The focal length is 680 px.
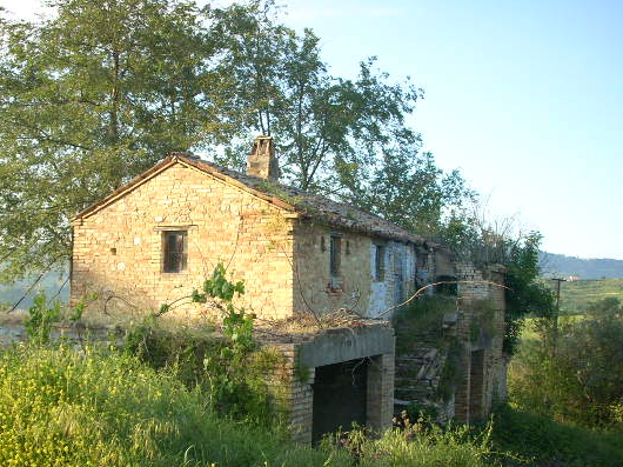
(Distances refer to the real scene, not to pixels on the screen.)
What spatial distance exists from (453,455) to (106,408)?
4043mm

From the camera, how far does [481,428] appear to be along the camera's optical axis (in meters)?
18.3

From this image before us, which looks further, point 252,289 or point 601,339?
point 601,339

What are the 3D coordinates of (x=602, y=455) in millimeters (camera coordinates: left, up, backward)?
(-8271, -6316, -19163)

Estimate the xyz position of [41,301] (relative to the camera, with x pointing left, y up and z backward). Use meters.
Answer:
(3.95, -1.00, -9.84)

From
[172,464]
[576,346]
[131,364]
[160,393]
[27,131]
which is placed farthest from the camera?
[576,346]

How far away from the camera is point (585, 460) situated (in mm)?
18393

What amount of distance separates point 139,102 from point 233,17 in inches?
290

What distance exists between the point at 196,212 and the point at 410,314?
7.64m

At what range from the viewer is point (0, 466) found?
5.21 meters

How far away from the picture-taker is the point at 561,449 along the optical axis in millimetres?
19109

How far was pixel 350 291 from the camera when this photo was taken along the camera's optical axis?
16.9 meters

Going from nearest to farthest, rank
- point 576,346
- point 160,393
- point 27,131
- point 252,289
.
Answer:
point 160,393
point 252,289
point 27,131
point 576,346

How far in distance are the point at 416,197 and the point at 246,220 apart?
14787 mm

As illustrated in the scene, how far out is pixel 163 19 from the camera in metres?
22.1

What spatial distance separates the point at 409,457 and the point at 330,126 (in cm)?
2169

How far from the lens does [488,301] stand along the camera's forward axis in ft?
63.9

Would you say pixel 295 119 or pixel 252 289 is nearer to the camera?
pixel 252 289

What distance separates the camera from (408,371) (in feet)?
54.4

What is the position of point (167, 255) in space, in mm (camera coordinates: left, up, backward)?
(3337, -519, -15653)

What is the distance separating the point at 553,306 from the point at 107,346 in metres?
18.1

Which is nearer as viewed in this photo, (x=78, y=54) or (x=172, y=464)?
(x=172, y=464)

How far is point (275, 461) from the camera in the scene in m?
6.83
